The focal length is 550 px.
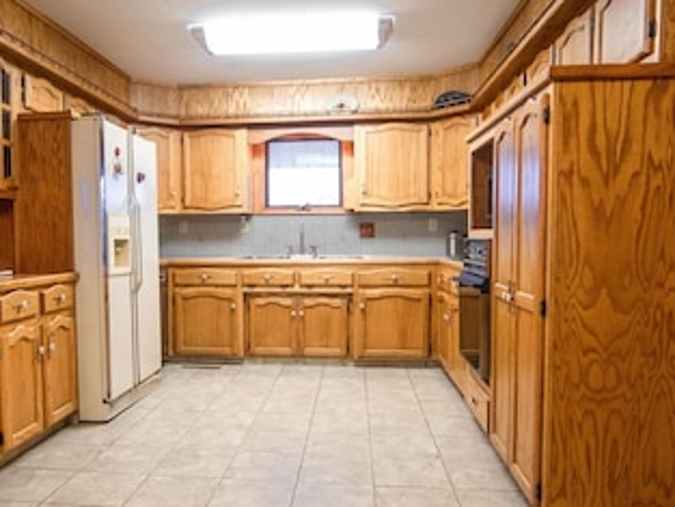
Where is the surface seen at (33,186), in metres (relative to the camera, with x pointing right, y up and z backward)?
(-1.83, 0.40, -3.04)

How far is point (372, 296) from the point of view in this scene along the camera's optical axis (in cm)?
461

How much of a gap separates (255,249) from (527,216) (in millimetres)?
3267

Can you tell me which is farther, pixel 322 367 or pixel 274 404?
pixel 322 367

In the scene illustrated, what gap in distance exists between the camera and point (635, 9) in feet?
7.34

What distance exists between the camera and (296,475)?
8.35 feet

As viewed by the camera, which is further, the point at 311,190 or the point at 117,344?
the point at 311,190

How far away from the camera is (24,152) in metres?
3.04

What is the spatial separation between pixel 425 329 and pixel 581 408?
8.47 feet

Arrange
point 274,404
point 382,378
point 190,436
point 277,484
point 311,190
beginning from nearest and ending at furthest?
point 277,484
point 190,436
point 274,404
point 382,378
point 311,190

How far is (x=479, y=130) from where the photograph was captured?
3151mm

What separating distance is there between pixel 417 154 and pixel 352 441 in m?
2.70

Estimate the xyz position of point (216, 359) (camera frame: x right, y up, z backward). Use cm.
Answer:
(-107, -91, -462)

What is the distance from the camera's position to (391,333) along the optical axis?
15.2 feet

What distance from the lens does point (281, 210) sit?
5.13 m

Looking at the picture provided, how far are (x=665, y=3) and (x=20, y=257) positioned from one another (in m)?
3.30

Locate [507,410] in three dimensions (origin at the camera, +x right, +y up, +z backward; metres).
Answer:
(0.73, -0.70, -2.59)

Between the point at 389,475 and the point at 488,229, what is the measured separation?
4.72 ft

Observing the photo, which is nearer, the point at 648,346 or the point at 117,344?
the point at 648,346

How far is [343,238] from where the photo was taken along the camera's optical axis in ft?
17.0

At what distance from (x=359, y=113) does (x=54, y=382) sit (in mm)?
3252

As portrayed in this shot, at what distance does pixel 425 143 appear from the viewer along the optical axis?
4.87 meters

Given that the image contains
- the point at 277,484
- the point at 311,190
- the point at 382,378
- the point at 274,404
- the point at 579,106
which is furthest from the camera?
the point at 311,190
